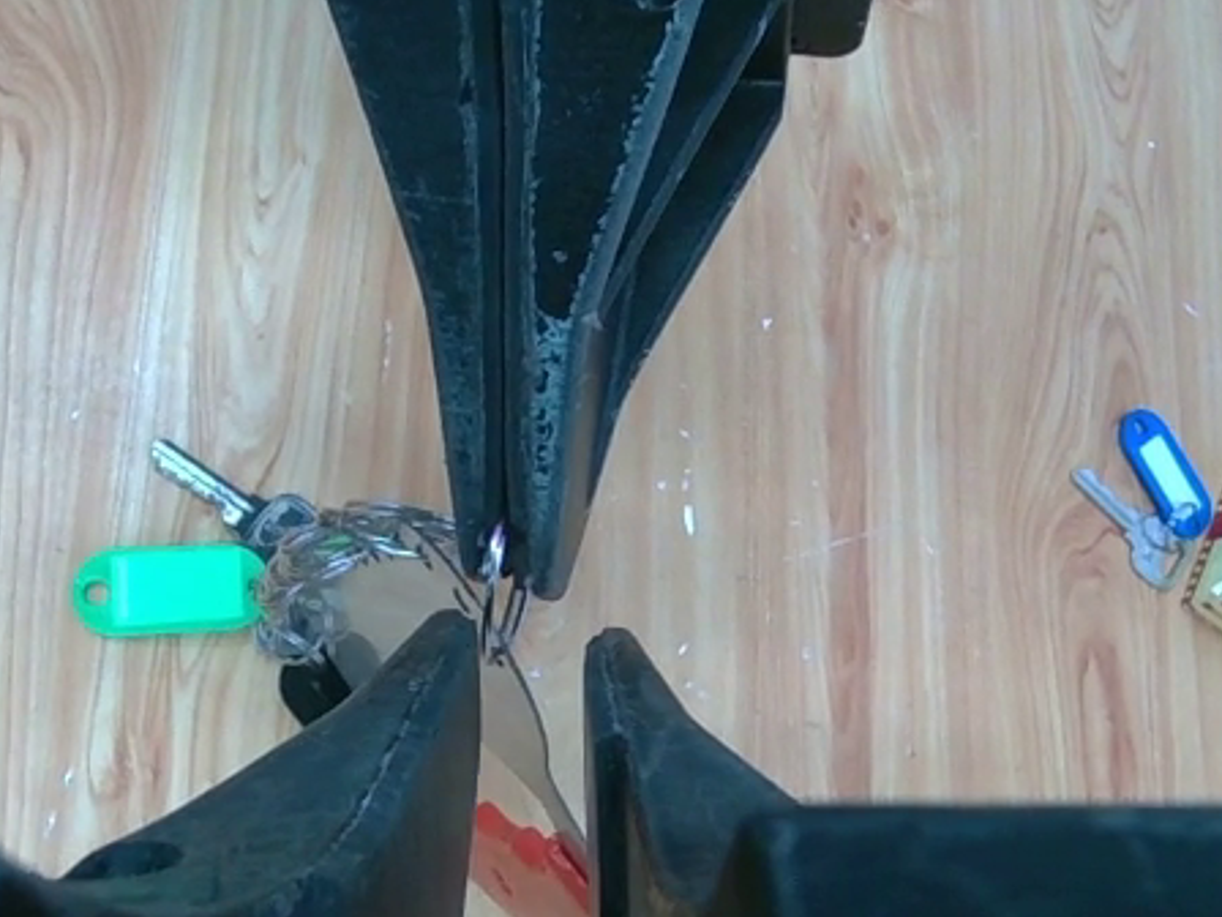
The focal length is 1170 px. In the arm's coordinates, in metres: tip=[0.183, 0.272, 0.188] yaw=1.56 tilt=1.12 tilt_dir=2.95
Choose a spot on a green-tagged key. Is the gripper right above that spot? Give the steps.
Green-tagged key: pixel (173, 588)
Going straight down, the gripper lands at: (332, 702)
Offset right in the picture ≈ -0.042 m
Offset up in the picture ≈ 0.027 m
Picture right, in the arm's axes = (cos(yaw), sin(yaw)) = (cos(1.56), sin(1.56)) = (0.011, 1.000)
Picture up, in the arm's axes = (-sin(yaw), cos(yaw)) = (-1.000, 0.011)
Move = offset right × picture right + offset up × picture up = -0.042 × (0.011, 1.000) + 0.027 × (-1.000, 0.011) = (-0.027, -0.042) m
Goal = tip + move = (0.183, 0.272) + (-0.027, -0.042) = (0.156, 0.230) m
Distance to move = √((-0.027)² + (-0.042)²) = 0.050 m
Lined up (within 0.02 m)? 0.050 ≥ 0.02, so no
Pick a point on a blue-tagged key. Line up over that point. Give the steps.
Blue-tagged key: pixel (1144, 438)
Going straight down, the gripper lands at: (332, 702)
Offset right in the picture ≈ 0.273 m
Offset up in the picture ≈ 0.093 m
Picture right, in the arm's axes = (cos(yaw), sin(yaw)) = (cos(1.56), sin(1.56)) = (0.011, 1.000)
Picture up, in the arm's axes = (-sin(yaw), cos(yaw)) = (-1.000, 0.011)
Move = offset right × picture right + offset up × picture up = 0.273 × (0.011, 1.000) + 0.093 × (-1.000, 0.011) = (-0.090, 0.274) m
Goal = tip + move = (0.183, 0.272) + (-0.090, 0.274) = (0.093, 0.546) m
Distance to move = √((-0.090)² + 0.274²) = 0.288 m
Already lined up (within 0.02 m)? 0.288 ≥ 0.02, so no
